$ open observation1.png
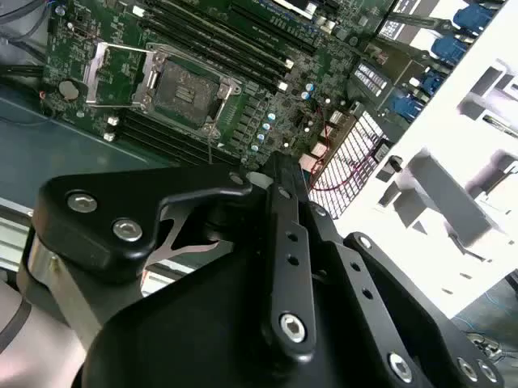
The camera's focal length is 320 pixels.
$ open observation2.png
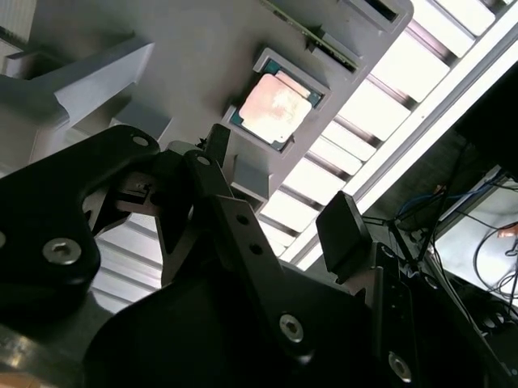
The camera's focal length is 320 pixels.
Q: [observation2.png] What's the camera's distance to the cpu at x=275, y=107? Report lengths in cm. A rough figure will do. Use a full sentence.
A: The z-distance from the camera to the cpu at x=275, y=107 is 23 centimeters.
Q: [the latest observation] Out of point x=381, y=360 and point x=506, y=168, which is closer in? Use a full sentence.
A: In the depth comparison of point x=381, y=360 and point x=506, y=168, the closer one is point x=381, y=360.
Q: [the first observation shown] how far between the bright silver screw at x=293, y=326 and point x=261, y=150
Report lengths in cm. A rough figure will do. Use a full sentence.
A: The bright silver screw at x=293, y=326 and point x=261, y=150 sit about 31 centimeters from each other.
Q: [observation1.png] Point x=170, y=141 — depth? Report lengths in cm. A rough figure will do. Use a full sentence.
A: Point x=170, y=141 is at a depth of 37 centimeters.
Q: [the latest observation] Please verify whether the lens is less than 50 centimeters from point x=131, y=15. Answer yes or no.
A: yes
